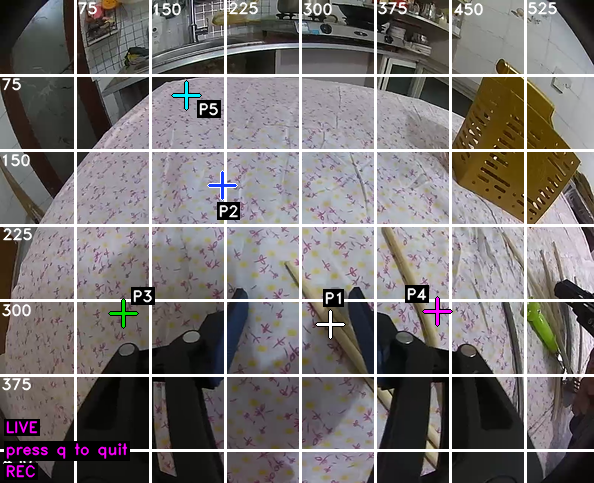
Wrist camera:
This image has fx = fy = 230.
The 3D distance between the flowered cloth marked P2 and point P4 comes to 7 inches.
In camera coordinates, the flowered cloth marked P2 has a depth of 7 inches.
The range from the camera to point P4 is 5 inches.
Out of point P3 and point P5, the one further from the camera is point P5.
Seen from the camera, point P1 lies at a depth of 5 inches.
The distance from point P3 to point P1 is 5 inches.
